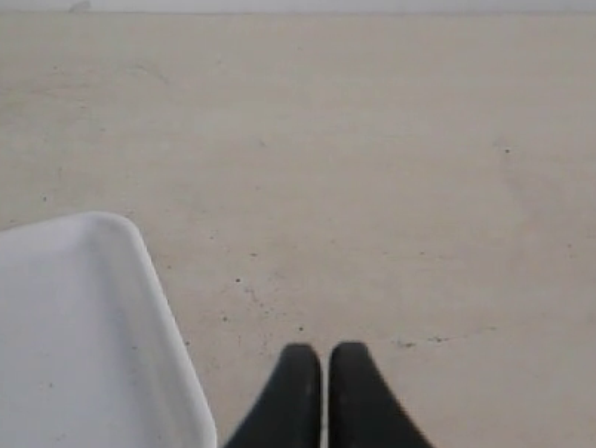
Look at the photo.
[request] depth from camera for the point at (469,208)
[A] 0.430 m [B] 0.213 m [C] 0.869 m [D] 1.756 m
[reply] [A]
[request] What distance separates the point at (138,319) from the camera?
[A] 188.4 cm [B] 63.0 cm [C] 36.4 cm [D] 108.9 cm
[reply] [C]
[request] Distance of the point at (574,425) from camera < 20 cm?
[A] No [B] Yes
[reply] [A]
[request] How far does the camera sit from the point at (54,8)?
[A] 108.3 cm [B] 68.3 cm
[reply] [B]
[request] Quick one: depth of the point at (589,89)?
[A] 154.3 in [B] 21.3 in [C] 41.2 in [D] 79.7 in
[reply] [B]
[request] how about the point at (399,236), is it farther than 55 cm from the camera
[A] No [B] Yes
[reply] [A]
